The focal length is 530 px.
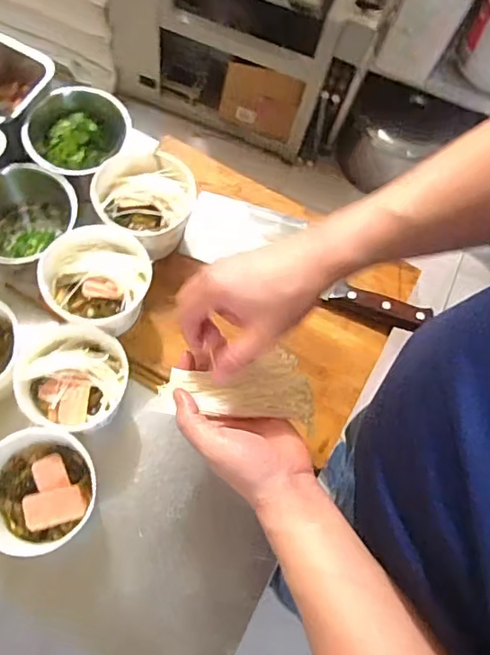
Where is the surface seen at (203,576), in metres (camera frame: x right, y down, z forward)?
(-0.047, 0.274, 0.577)

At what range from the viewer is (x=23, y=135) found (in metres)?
0.65

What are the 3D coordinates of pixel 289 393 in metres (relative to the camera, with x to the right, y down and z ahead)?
(0.041, 0.063, 0.509)

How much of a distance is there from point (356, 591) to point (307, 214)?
1.607 ft

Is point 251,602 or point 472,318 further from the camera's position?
point 251,602

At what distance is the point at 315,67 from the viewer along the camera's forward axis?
4.801 ft

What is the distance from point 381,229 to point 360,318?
290 mm

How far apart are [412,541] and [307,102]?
1480mm

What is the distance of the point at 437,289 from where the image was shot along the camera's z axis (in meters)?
0.69

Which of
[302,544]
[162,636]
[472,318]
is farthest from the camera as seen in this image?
[162,636]

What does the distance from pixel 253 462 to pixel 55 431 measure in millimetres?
227

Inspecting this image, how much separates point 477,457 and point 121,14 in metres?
1.65

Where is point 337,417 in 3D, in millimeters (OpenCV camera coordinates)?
(107, 108, 641)

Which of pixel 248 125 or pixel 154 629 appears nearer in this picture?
pixel 154 629

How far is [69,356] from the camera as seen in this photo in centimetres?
57.8

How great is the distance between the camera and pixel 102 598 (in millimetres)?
544

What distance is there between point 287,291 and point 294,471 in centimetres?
15.0

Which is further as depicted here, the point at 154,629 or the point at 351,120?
the point at 351,120

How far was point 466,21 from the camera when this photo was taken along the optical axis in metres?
1.34

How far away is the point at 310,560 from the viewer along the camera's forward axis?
0.40 m

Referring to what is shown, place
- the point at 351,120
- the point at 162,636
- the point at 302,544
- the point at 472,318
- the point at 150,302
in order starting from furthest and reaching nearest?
1. the point at 351,120
2. the point at 150,302
3. the point at 162,636
4. the point at 302,544
5. the point at 472,318

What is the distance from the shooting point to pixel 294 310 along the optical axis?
42.1 cm

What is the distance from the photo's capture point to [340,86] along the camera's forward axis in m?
1.54
